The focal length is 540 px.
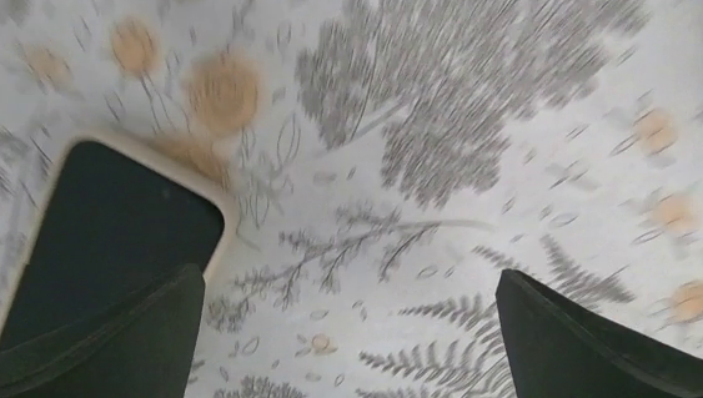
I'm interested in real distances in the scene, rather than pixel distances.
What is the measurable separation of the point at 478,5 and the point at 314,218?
0.105 meters

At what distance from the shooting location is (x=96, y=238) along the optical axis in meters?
0.222

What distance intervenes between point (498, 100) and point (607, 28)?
0.046 meters

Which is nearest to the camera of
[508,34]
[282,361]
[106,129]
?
[508,34]

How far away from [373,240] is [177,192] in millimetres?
82

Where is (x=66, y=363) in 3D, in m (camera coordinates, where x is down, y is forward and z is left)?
(0.025, 0.082, 0.044)

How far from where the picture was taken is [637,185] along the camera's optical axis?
21.1cm

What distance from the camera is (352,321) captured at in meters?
0.238

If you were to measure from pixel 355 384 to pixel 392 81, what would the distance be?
0.139 m

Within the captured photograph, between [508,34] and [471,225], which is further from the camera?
[471,225]

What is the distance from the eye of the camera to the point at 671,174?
209mm

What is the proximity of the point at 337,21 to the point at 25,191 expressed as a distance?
15.2cm

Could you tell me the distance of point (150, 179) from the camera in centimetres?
21.3

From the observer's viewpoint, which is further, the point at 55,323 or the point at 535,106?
the point at 55,323

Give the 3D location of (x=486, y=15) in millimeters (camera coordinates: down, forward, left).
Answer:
(-67, 197, -50)

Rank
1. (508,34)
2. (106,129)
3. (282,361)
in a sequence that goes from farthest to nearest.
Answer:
(282,361) > (106,129) > (508,34)

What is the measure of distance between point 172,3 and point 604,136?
17.3cm

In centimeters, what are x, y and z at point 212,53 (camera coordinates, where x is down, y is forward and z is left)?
(-5.6, 20.8, 5.3)

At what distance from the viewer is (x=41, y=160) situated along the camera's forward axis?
0.226m

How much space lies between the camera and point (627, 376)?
0.077m

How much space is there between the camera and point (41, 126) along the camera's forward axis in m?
0.222

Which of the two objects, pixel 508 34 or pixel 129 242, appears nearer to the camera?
pixel 508 34

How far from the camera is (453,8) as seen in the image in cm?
19.7
